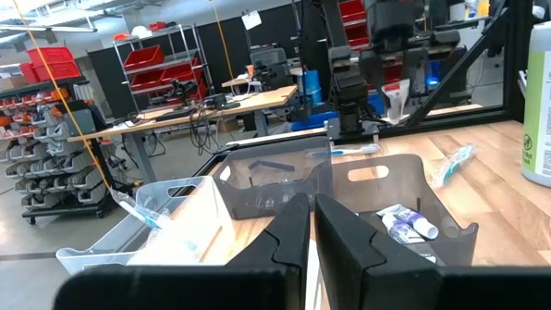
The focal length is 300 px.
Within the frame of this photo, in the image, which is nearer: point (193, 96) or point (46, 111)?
point (46, 111)

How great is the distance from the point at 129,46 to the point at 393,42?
5.480 metres

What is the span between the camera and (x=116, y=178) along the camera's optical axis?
3.041m

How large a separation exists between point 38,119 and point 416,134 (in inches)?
117.17

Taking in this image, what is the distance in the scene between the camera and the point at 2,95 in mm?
2558

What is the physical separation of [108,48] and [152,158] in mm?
2258

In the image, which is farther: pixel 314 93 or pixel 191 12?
pixel 191 12

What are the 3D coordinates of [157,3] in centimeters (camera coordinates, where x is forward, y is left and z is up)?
(473.3, 184.6, 237.9)

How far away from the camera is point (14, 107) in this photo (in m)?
2.596

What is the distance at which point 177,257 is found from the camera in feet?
1.308

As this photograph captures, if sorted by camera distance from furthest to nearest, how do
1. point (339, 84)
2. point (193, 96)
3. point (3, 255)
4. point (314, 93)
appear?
point (314, 93)
point (193, 96)
point (3, 255)
point (339, 84)

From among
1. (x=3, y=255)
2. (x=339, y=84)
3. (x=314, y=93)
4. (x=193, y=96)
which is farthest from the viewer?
(x=314, y=93)

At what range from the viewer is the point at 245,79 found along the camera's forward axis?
13.319 feet

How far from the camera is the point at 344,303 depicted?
0.072 metres

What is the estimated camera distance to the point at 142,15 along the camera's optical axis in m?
4.842

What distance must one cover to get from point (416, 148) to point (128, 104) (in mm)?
5401

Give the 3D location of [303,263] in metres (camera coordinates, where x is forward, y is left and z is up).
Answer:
(0.068, -0.007, -0.025)

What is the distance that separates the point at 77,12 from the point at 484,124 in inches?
232.67

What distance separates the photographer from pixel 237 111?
2037 mm

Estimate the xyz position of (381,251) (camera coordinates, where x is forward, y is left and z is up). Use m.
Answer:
(0.063, -0.023, -0.021)

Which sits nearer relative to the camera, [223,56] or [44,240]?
[44,240]

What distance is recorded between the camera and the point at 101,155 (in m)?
2.713
